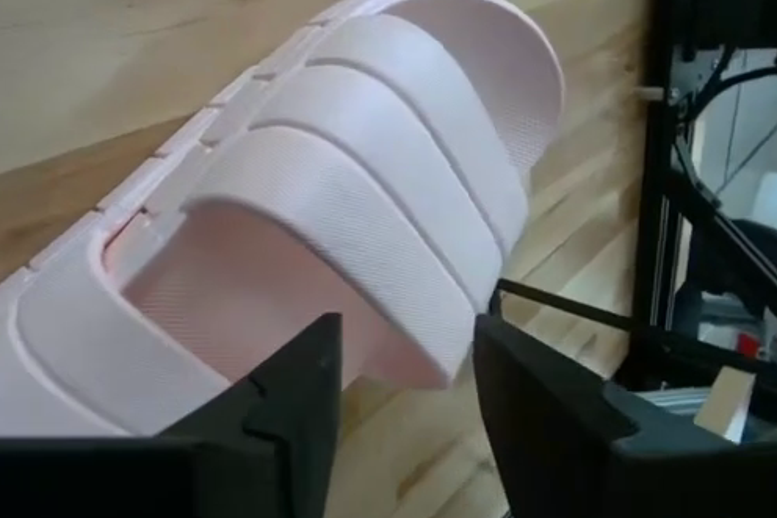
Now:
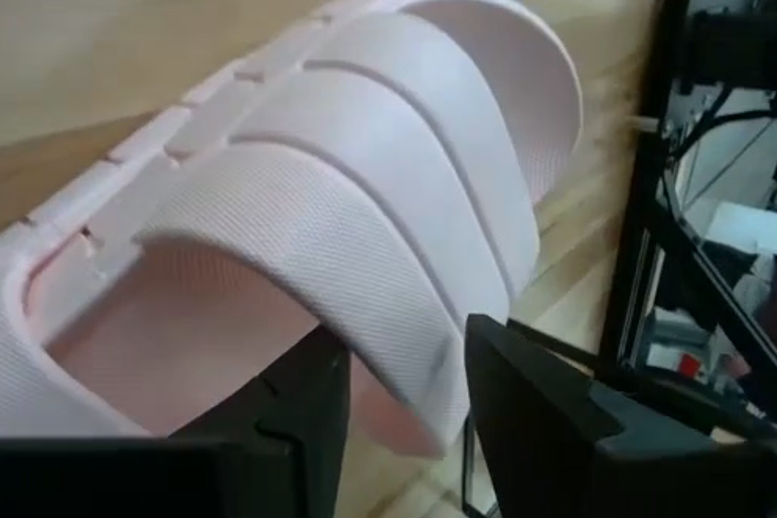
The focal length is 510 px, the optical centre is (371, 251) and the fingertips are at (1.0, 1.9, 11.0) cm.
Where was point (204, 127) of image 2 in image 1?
[229, 120]
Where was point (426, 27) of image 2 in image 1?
[403, 24]
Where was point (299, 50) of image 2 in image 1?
[302, 52]
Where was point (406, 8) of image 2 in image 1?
[385, 10]
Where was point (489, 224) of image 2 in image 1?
[472, 186]
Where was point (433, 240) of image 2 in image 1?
[420, 203]
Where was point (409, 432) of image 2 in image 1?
[420, 369]
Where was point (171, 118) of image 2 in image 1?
[203, 117]
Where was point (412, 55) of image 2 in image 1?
[391, 49]
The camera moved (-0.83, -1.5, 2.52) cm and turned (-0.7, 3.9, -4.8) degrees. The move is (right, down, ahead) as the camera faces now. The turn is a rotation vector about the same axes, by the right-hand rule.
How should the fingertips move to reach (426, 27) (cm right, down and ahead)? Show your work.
Match in image 1: (403, 24)
Lens distortion: small
Corrected for the turn = (403, 24) rotated by (0.7, -3.9, 4.8) degrees = (388, 19)
Disparity in x = 388 - 426 = -38 px
Pixels from centre = 388 - 371 = 17 px
Depth = (focal length * move right - pixels from centre * move ahead) / disparity = (510 * (-0.83) - 17 * 2.52) / (-38) = (-423.3 - 42.84) / (-38) = -466.14 / (-38) = 12.3 cm
Right of the camera = (x - centre x) * depth / focal length = (426 - 371) * 12.3 / 510 = 1.3 cm
Down from the camera = (y - centre y) * depth / focal length = (27 - 251) * 12.3 / 510 = -5.4 cm
From the fingertips = (right, down, depth) - fingertips = (1.3, -5.4, 12.3) - (1.0, 1.9, 11.0) = (0.3, -7.3, 1.3) cm
Between the fingers? no
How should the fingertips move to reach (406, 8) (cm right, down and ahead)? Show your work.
Match in image 1: (385, 10)
Lens distortion: small
Corrected for the turn = (385, 10) rotated by (0.7, -3.9, 4.8) degrees = (371, 3)
Disparity in x = 371 - 406 = -35 px
Pixels from centre = 371 - 371 = 0 px
Depth = (focal length * move right - pixels from centre * move ahead) / disparity = (510 * (-0.83) - 0 * 2.52) / (-35) = (-423.3 - 0) / (-35) = -423.3 / (-35) = 12.1 cm
Right of the camera = (x - centre x) * depth / focal length = (406 - 371) * 12.1 / 510 = 0.8 cm
Down from the camera = (y - centre y) * depth / focal length = (8 - 251) * 12.1 / 510 = -5.8 cm
From the fingertips = (right, down, depth) - fingertips = (0.8, -5.8, 12.1) - (1.0, 1.9, 11.0) = (-0.2, -7.7, 1.1) cm
Between the fingers? no
